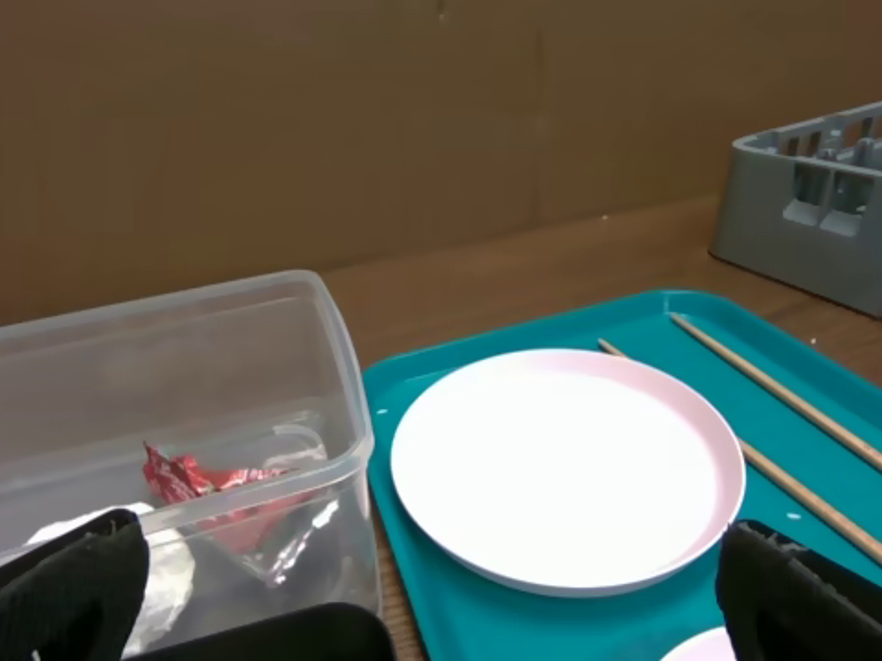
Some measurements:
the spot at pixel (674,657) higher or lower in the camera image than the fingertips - Lower.
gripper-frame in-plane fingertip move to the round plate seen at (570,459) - 7.9 centimetres right and 14.3 centimetres down.
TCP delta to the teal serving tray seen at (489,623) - 2.6 centimetres right, 16.0 centimetres down and 11.0 centimetres forward.
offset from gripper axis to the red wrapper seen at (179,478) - 14.7 centimetres left and 15.4 centimetres down.
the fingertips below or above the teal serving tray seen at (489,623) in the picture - Above.
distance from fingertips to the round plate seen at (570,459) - 26.1 centimetres.
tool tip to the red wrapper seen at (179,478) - 29.3 centimetres.
